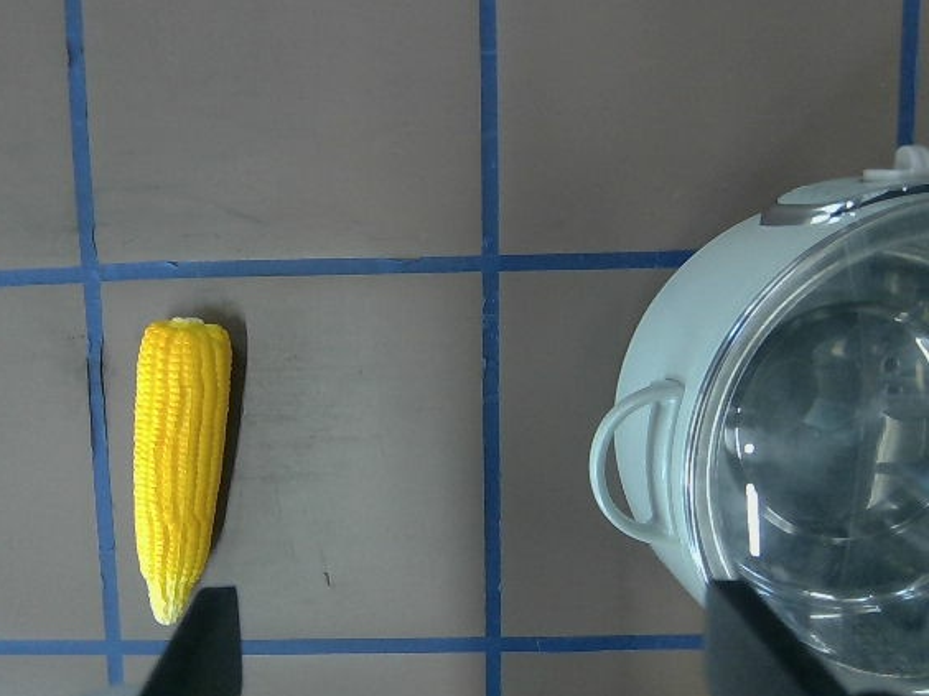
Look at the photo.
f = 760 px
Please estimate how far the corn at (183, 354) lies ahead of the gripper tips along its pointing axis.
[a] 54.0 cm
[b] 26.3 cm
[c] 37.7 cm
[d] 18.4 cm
[b] 26.3 cm
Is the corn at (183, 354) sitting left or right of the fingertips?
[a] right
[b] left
[b] left
